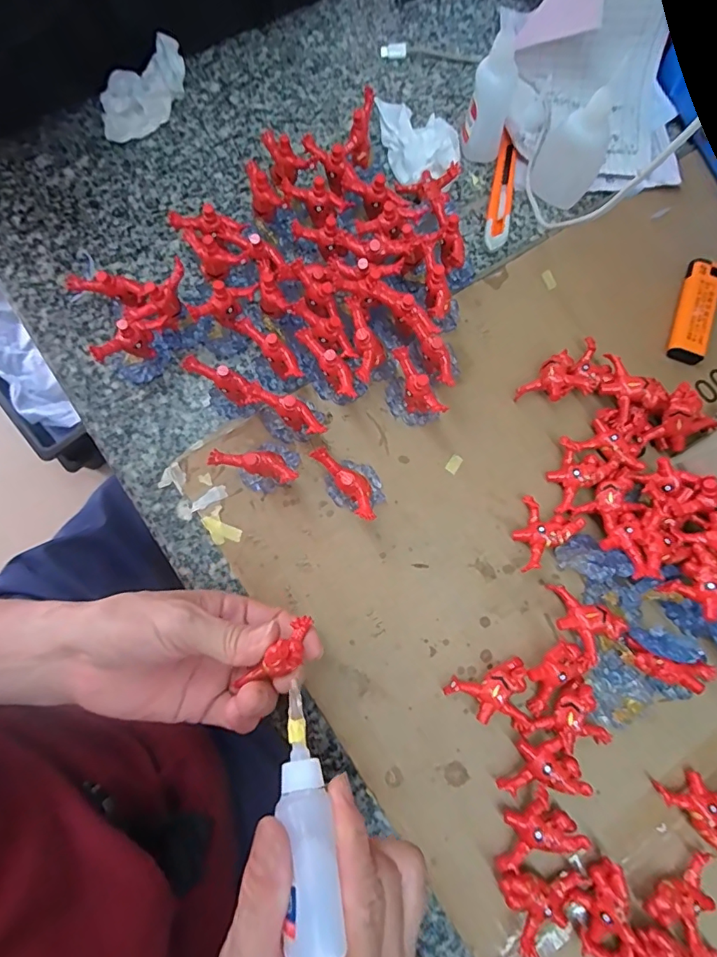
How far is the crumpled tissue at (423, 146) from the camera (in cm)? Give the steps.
Endpoints: (404, 104), (404, 185)
Actual size ~ 6.3 cm
Apparent size = 185 - 104 = 81 px
Focal length ~ 490 px
Depth = focal length * actual size / apparent size = 490 * 6.3 / 81 = 38.1 cm
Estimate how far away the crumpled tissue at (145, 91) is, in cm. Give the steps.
Endpoints: (104, 128), (183, 59)
Actual size ~ 8.2 cm
Apparent size = sqrt((183 - 104)**2 + (128 - 59)**2) = 105 px
Depth = focal length * actual size / apparent size = 490 * 8.2 / 105 = 38.3 cm
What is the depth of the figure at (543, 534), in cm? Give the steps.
Endpoints: (521, 571), (582, 517)
Actual size ~ 5.1 cm
Apparent size = sqrt((582 - 521)**2 + (571 - 517)**2) = 81 px
Depth = focal length * actual size / apparent size = 490 * 5.1 / 81 = 30.9 cm
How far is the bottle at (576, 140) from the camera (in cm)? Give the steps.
Endpoints: (611, 85), (544, 201)
Actual size ~ 9.8 cm
Apparent size = sqrt((611 - 544)**2 + (201 - 85)**2) = 134 px
Depth = focal length * actual size / apparent size = 490 * 9.8 / 134 = 35.8 cm
